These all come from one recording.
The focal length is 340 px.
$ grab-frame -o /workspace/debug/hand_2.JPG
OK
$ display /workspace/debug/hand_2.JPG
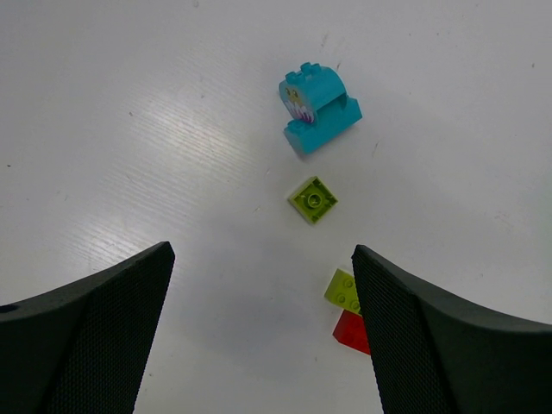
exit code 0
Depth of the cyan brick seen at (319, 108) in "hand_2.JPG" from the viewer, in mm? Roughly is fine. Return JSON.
{"answer_mm": 267}
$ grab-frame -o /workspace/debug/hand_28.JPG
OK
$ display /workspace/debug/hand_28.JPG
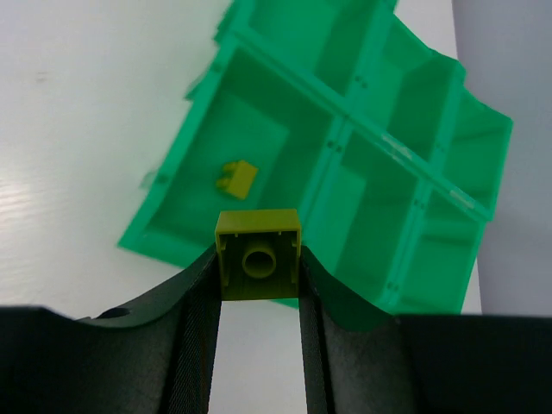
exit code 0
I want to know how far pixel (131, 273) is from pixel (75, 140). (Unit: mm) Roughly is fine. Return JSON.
{"answer_mm": 117}
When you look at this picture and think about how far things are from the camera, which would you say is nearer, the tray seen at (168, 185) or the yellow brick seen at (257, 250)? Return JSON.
{"answer": "yellow brick"}
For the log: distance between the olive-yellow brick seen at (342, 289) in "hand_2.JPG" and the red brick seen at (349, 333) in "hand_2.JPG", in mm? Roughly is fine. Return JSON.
{"answer_mm": 44}
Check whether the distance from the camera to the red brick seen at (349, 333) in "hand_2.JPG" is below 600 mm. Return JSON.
{"answer": true}
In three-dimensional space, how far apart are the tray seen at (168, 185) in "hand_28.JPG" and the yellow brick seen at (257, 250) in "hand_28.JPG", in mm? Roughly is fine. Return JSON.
{"answer_mm": 123}
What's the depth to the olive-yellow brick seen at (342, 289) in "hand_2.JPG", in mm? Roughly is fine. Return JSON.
{"answer_mm": 324}
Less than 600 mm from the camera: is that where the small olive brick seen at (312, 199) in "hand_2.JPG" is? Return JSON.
{"answer": true}
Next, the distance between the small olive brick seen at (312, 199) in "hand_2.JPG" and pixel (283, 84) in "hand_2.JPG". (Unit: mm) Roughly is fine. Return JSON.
{"answer_mm": 107}
